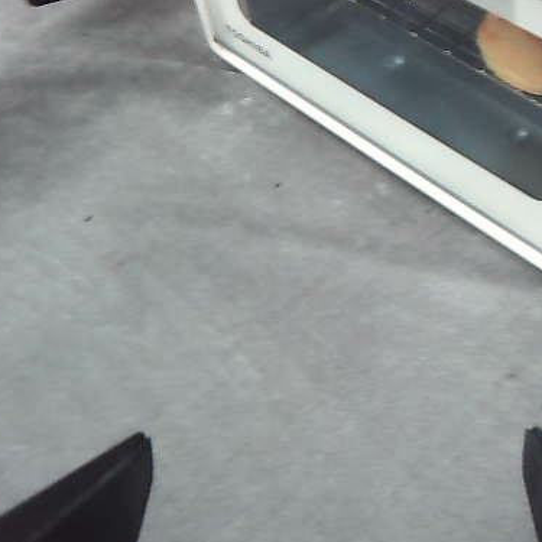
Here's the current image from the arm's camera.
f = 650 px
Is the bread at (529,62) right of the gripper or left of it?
From what I can see, right.
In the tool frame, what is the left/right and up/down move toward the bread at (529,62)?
Go 8.9 cm right and 6.3 cm up.
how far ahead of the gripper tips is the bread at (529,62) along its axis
21.8 cm forward.
